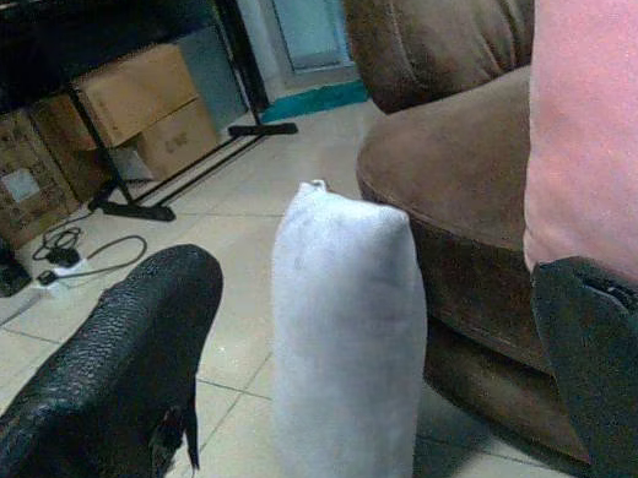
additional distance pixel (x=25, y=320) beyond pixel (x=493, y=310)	791 millimeters
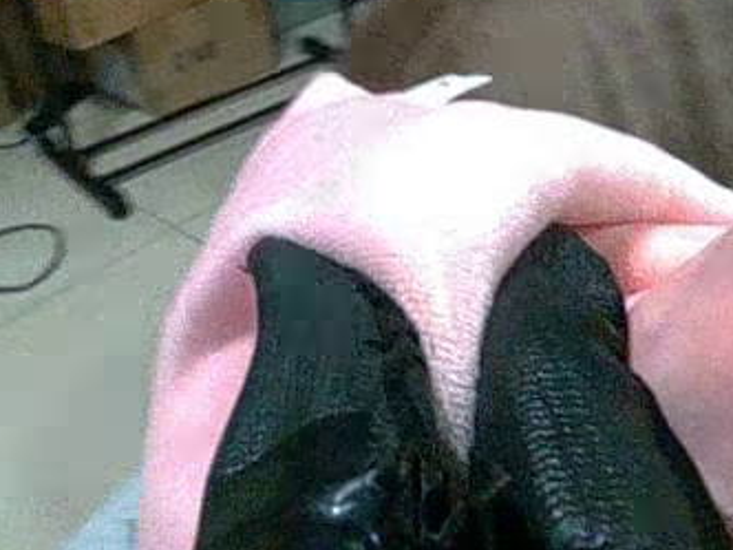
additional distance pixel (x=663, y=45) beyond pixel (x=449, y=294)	458 millimeters
